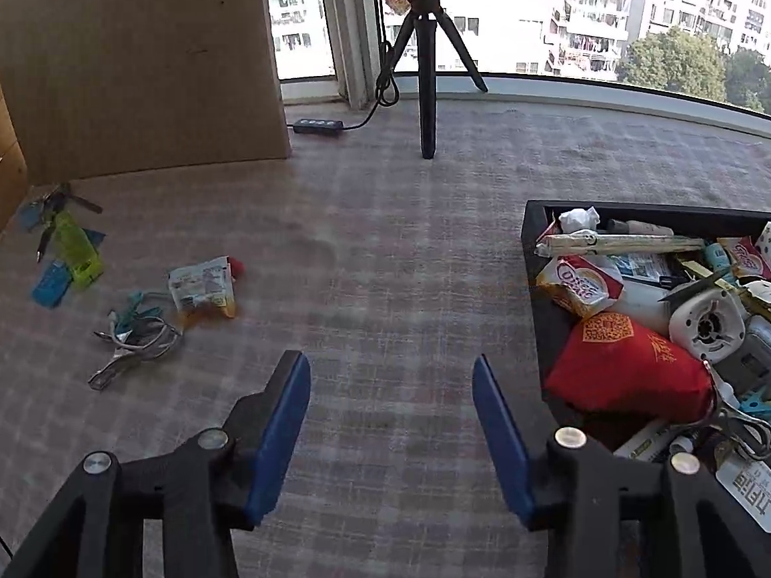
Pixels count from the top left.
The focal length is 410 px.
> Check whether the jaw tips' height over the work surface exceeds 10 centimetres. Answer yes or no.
yes
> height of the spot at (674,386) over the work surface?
It's 7.6 centimetres up.
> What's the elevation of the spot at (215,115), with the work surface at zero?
It's 6.5 centimetres up.
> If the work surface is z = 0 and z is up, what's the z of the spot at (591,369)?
Its height is 6.0 centimetres.
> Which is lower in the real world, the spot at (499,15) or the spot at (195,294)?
The spot at (195,294) is lower.
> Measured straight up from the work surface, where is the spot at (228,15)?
Its height is 18.2 centimetres.
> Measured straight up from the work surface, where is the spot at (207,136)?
It's 3.9 centimetres up.
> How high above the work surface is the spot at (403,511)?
Its height is 0.0 centimetres.
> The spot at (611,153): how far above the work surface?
It's 0.0 centimetres up.
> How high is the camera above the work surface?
The camera is at 28.6 centimetres.
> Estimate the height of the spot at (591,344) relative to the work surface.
Its height is 5.8 centimetres.
